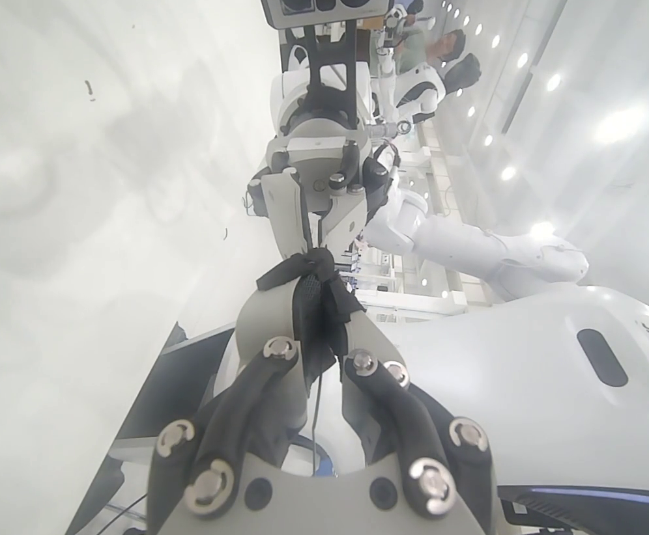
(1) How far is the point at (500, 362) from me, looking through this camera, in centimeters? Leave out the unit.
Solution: 34.8
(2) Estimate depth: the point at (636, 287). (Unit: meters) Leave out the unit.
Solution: 3.275
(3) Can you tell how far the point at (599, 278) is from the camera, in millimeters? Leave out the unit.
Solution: 3636
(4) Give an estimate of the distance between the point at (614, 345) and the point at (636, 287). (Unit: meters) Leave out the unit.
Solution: 4.417
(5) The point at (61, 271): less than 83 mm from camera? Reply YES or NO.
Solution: NO.
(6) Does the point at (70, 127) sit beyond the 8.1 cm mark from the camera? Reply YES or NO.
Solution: YES.
